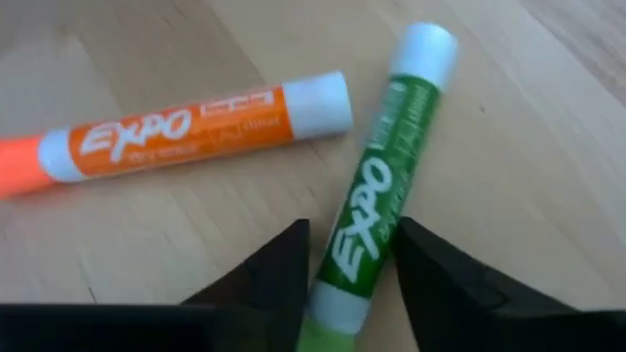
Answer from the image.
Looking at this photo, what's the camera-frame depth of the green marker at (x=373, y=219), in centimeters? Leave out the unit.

9.5

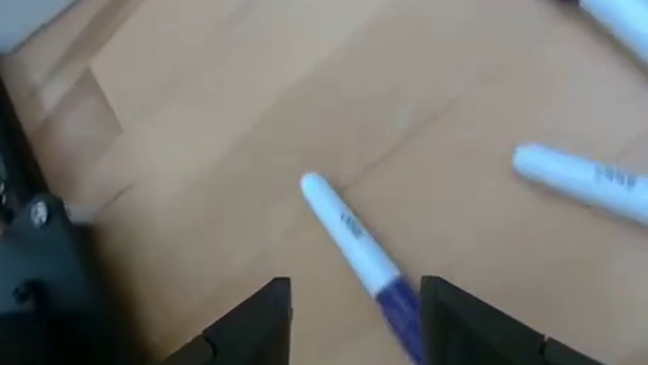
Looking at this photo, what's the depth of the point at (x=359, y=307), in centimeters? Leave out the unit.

17.4

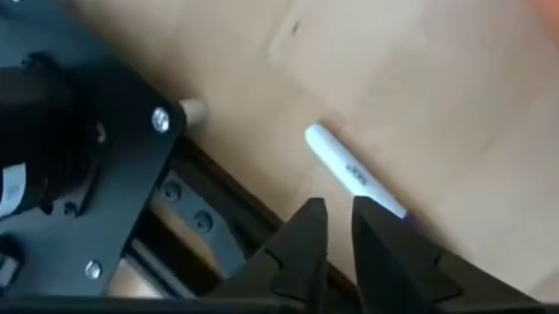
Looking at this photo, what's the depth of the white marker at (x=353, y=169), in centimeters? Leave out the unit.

17.2

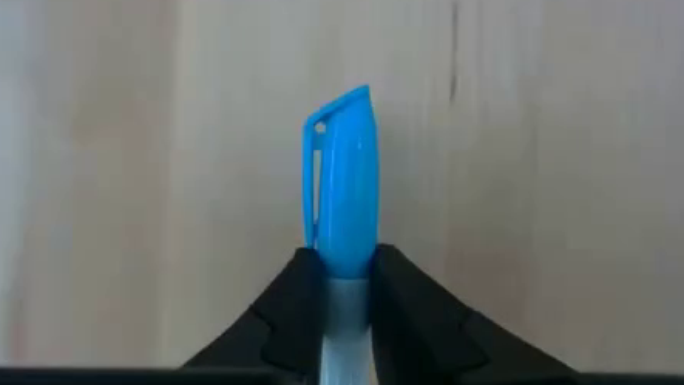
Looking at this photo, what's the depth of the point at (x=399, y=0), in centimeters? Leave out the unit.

12.8

